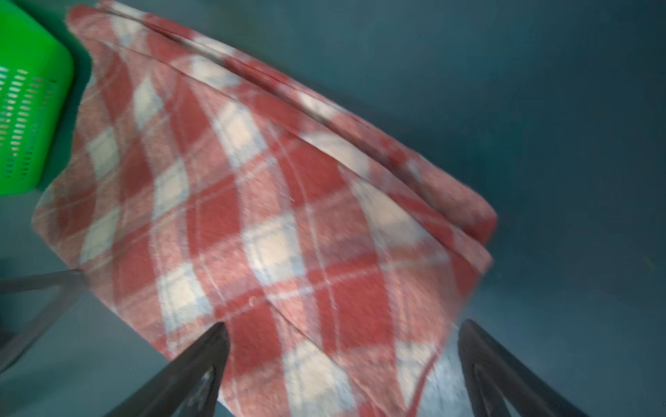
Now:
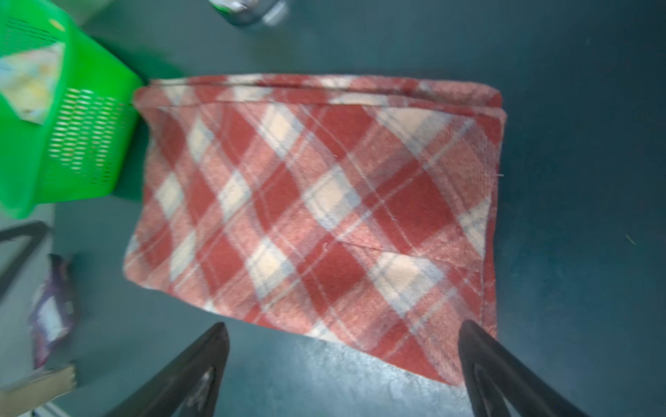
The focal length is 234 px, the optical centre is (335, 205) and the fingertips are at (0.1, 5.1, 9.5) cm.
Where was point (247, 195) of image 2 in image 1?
[184, 196]
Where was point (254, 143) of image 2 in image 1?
[206, 137]
